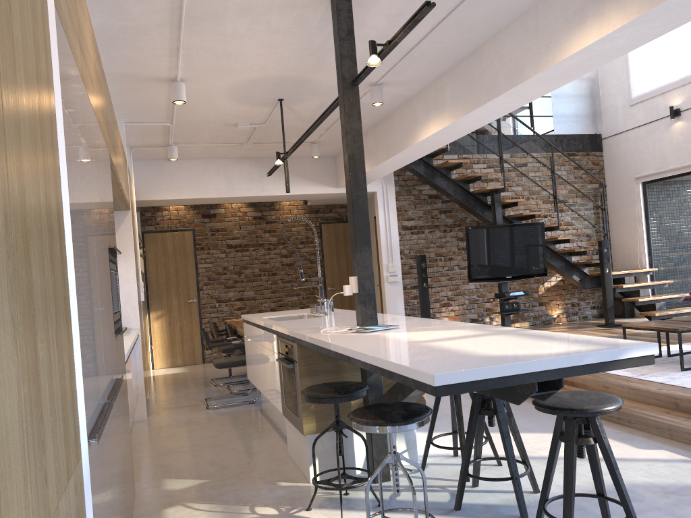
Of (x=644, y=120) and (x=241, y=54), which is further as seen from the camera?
(x=644, y=120)

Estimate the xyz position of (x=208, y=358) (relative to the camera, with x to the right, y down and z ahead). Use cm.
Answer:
(-216, 143, 944)

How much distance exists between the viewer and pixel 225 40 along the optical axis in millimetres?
4066

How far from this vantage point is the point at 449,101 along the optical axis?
5065 mm

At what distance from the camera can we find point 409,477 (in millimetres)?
2405

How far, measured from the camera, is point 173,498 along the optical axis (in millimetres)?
3484

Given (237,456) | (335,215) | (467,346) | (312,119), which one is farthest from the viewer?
(335,215)

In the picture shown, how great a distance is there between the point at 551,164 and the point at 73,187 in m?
7.57

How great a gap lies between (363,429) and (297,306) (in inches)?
297

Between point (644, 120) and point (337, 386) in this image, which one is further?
point (644, 120)

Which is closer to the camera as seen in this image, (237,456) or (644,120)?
(237,456)

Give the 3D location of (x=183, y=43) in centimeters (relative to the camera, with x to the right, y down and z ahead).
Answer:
(-109, -152, 405)

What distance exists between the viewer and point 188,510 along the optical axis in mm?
3276

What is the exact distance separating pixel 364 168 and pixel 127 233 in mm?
3094

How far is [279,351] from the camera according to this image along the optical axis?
160 inches

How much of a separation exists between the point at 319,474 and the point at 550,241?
21.2ft

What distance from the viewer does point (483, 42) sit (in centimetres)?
448

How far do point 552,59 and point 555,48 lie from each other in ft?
0.22

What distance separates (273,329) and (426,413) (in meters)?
1.95

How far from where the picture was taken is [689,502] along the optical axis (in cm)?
286

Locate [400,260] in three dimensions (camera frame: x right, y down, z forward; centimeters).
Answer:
(79, -12, 857)

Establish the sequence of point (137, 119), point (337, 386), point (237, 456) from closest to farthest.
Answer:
point (337, 386), point (237, 456), point (137, 119)

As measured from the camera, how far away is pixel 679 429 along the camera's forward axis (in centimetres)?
374
